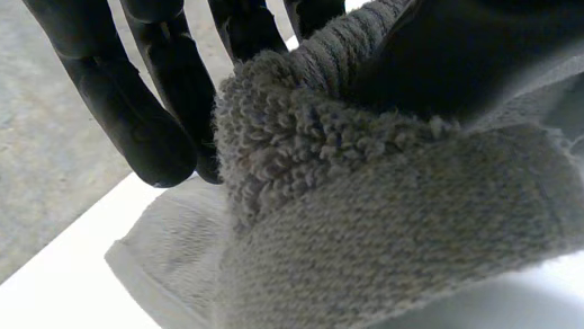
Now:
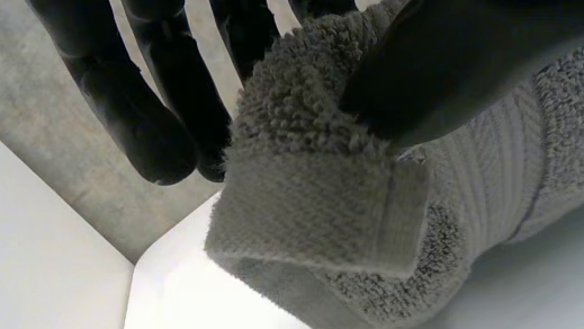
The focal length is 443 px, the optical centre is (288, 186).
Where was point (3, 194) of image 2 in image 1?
out of view
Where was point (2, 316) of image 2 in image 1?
out of view
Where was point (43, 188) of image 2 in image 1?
out of view
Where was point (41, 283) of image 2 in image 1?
out of view
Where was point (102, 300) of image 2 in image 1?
out of view
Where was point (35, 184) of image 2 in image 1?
out of view
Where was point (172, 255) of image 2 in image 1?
out of view
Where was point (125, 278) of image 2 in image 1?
out of view
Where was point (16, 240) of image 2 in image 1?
out of view
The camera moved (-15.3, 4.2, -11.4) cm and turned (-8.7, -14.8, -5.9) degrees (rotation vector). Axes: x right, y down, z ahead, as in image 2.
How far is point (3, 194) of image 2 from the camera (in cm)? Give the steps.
Same point in image 1: out of view, so can't triangulate
Estimated depth ~ 57.1 cm
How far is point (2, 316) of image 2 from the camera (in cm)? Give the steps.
Same point in image 1: out of view, so can't triangulate
Estimated depth ~ 44.5 cm
